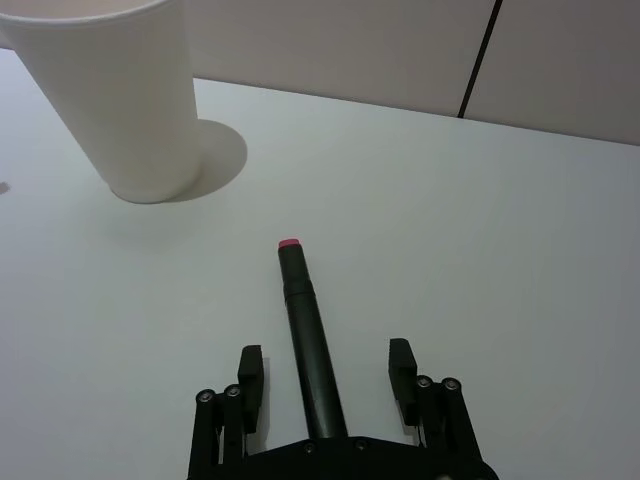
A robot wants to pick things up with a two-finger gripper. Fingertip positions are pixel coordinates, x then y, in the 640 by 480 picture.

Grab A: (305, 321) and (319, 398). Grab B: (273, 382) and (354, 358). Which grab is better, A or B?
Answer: B

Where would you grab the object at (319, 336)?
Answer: [[268, 340], [344, 325]]

